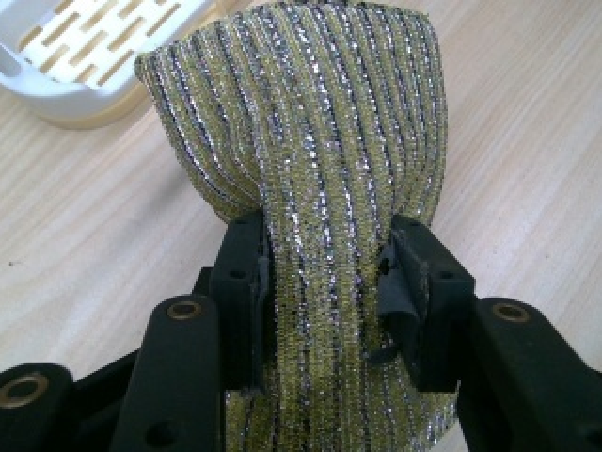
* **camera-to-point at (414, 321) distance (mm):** 78
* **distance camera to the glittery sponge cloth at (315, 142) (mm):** 92
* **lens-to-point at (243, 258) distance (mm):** 81
